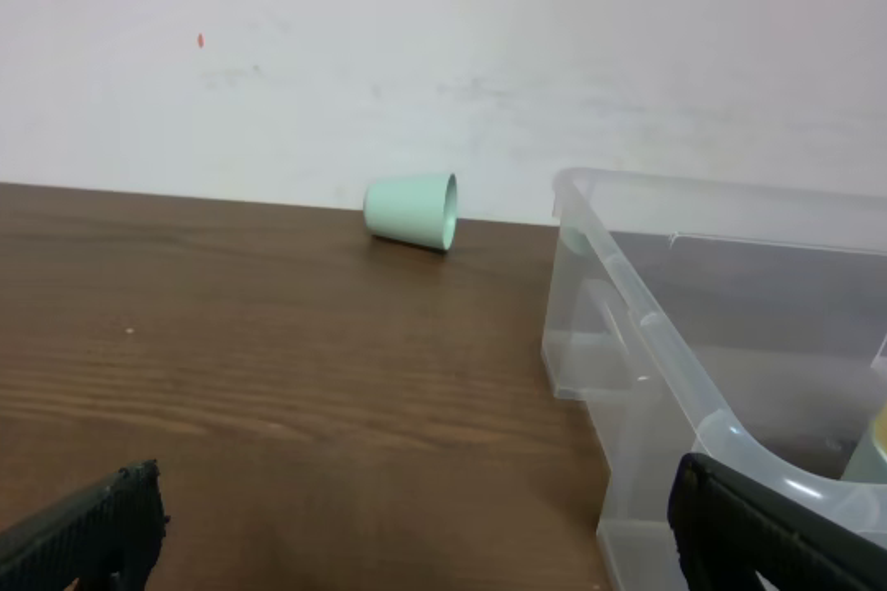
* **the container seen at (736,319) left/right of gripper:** right
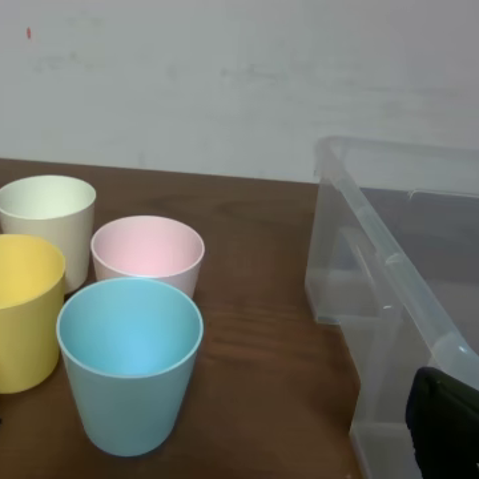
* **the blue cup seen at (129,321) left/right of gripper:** left
